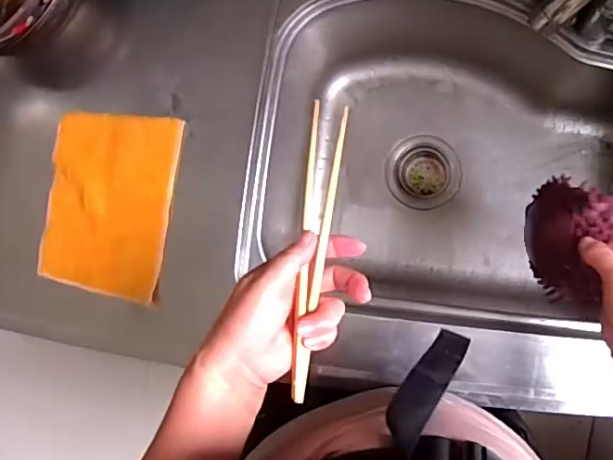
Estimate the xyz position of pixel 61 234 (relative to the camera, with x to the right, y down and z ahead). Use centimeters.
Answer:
(-31.8, 0.1, 68.9)

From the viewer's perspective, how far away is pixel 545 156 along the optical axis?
796mm

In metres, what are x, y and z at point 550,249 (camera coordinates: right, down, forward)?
(0.246, 0.018, 0.541)

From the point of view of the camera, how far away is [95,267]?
674 mm

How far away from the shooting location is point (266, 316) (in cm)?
42.5

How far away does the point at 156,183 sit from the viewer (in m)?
0.664

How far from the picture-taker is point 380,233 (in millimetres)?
834

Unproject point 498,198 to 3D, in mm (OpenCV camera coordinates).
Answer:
(281, -48, 805)

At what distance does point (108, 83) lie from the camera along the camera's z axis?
715mm

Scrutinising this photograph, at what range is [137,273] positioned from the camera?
0.666 metres

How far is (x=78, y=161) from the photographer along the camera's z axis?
2.246ft

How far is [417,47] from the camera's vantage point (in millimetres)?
715
